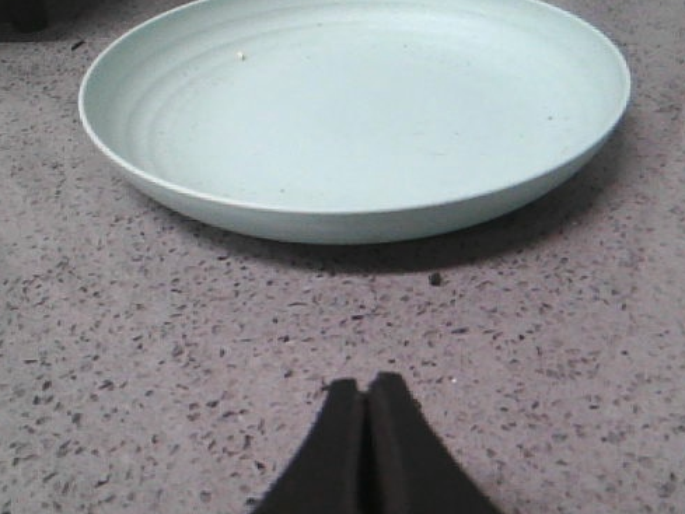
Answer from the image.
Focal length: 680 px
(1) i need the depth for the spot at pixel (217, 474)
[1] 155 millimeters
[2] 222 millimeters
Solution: 1
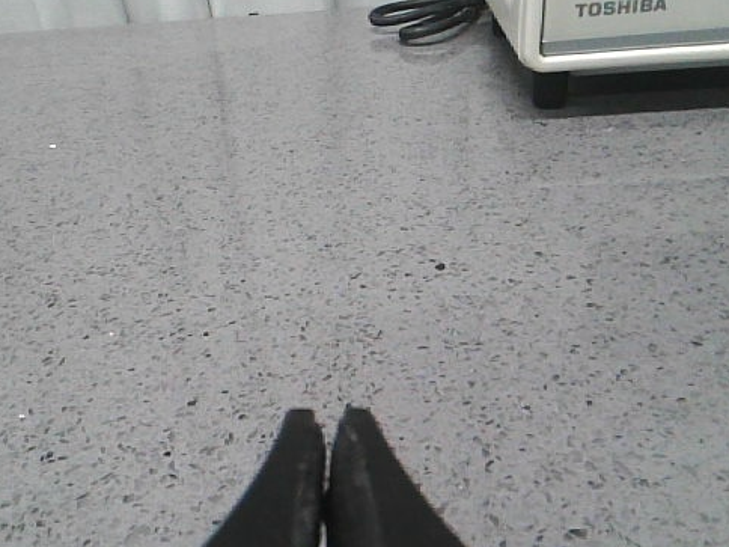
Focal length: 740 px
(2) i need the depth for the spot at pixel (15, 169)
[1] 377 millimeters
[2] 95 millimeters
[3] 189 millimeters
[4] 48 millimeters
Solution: 1
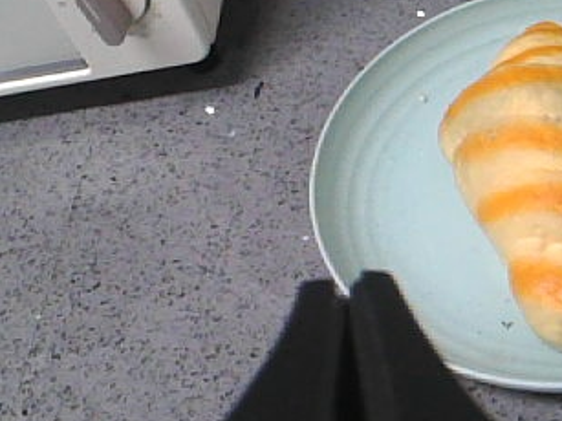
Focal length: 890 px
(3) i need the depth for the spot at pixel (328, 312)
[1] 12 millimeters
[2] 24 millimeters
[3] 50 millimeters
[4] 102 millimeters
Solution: 4
